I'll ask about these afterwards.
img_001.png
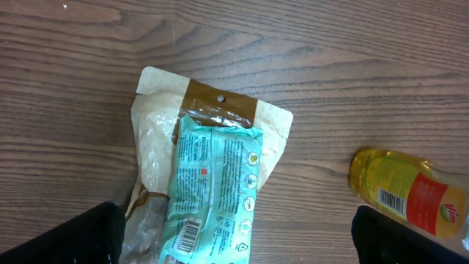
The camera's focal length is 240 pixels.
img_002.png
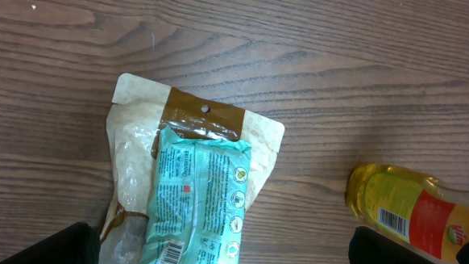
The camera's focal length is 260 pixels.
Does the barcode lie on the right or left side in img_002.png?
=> right
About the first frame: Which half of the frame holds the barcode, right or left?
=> right
